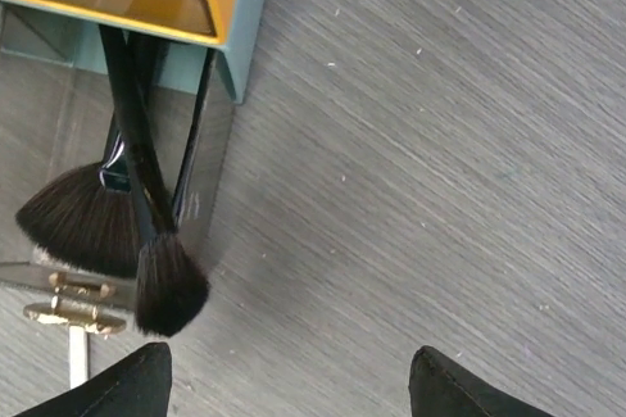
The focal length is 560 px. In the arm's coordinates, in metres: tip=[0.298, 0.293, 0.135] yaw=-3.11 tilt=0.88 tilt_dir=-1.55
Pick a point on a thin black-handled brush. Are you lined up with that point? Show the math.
Thin black-handled brush: at (173, 284)
Spot straight below the gripper: (285, 329)
Gap right in the image: about -0.038 m
Gap up in the image: about 0.020 m
Image right, in the arm's axes = (cos(yaw), sin(yaw)) = (cos(-3.11), sin(-3.11)) = (-1.000, -0.032)
Image up, in the arm's axes = (-sin(yaw), cos(yaw)) = (0.032, -1.000)
Move = gap right * image right + gap up * image up = -0.038 * (-1.000, -0.032) + 0.020 * (0.032, -1.000) = (0.039, -0.019) m
Target = tip + move = (0.298, 0.293) + (0.039, -0.019) = (0.337, 0.274) m
Distance to move = sqrt(0.039^2 + (-0.019)^2) = 0.043 m
Lined up (within 0.02 m)? 0.043 >= 0.02, so no
